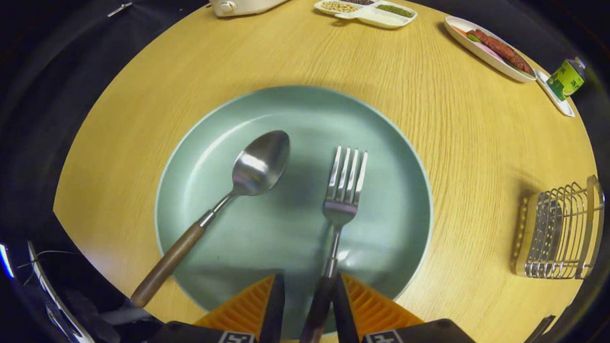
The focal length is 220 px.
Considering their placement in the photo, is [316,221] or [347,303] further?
[316,221]

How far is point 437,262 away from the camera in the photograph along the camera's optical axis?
0.441 ft

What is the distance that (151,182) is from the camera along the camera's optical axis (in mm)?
186

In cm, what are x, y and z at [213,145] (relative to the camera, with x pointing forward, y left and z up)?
(17.5, 7.7, 2.7)

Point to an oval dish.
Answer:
(486, 55)

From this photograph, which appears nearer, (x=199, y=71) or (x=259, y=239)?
(x=259, y=239)

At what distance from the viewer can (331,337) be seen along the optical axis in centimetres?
12.2

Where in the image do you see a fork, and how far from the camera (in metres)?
(344, 191), 0.155 metres

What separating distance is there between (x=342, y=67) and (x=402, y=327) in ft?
0.845

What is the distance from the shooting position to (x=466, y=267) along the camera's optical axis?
0.128m

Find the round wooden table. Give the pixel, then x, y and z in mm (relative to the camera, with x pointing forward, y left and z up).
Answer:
(466, 145), at (167, -152, 33)

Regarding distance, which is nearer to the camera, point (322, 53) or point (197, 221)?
point (197, 221)

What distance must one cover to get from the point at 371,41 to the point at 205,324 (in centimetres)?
35.4

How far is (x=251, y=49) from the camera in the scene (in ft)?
0.804

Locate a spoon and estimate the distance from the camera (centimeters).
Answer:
(252, 172), 16.0 centimeters

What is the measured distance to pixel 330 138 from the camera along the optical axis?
17.3cm

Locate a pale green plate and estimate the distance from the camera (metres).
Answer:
[292, 112], 0.180 metres

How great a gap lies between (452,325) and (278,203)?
14.3 centimetres

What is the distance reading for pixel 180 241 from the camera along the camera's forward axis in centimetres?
13.6

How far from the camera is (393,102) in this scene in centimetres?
19.1

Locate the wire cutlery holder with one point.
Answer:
[559,231]

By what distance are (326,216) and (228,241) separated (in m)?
0.078

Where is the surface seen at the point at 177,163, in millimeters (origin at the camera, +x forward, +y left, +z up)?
(159, 104, 10)
